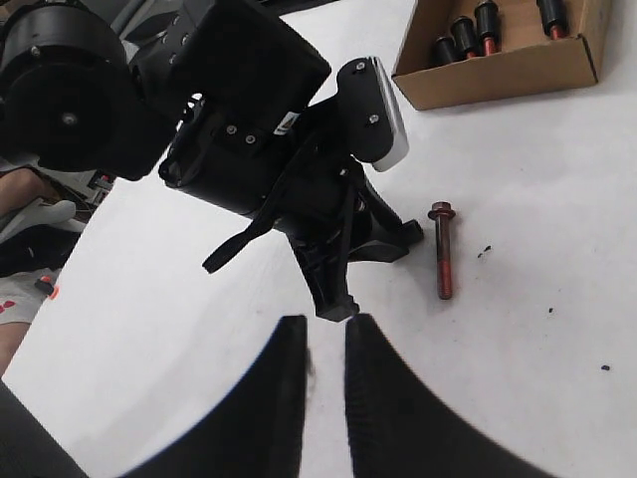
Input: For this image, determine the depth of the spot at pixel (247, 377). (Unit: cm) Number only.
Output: 8.7
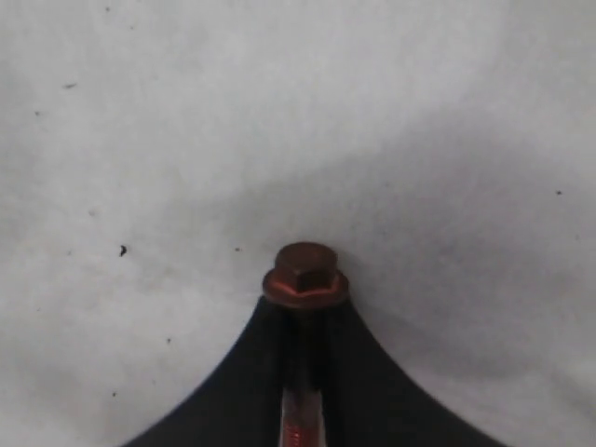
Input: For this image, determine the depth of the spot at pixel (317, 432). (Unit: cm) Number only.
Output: 12.1
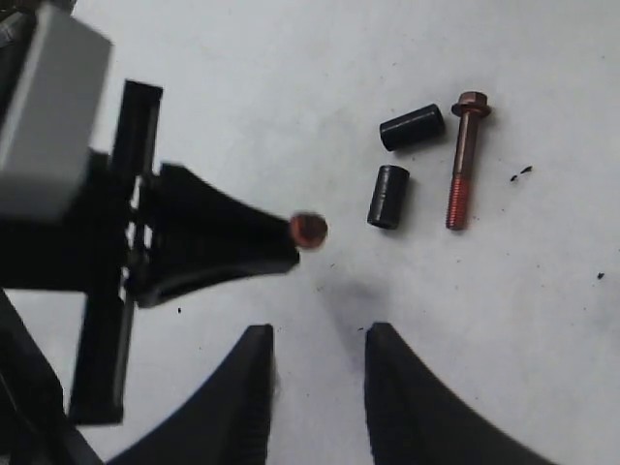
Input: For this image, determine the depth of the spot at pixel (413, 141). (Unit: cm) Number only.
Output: 26.7
